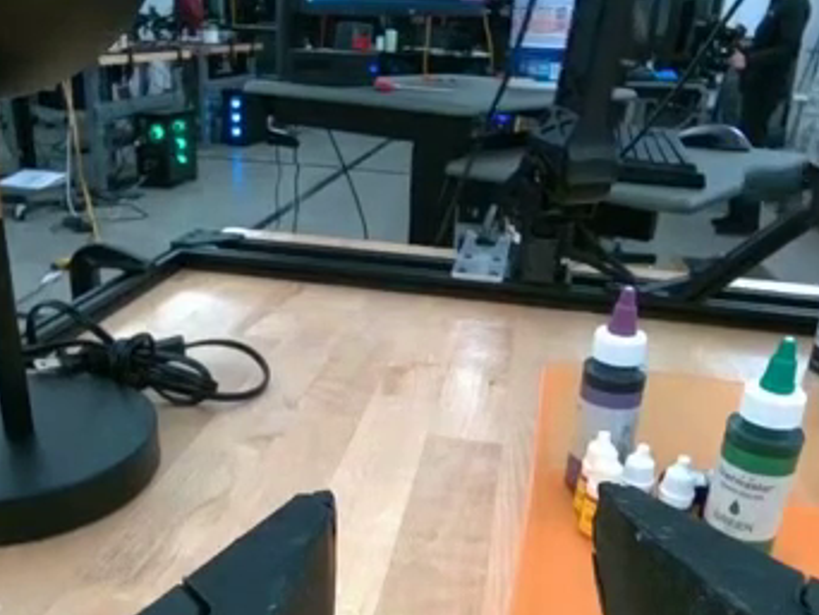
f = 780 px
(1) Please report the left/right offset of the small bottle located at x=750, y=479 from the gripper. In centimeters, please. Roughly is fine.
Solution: 16 centimeters to the right.
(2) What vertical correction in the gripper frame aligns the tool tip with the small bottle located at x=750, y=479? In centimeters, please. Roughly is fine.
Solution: 11 centimeters down.
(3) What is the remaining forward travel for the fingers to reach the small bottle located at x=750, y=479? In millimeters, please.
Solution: ~222 millimeters.
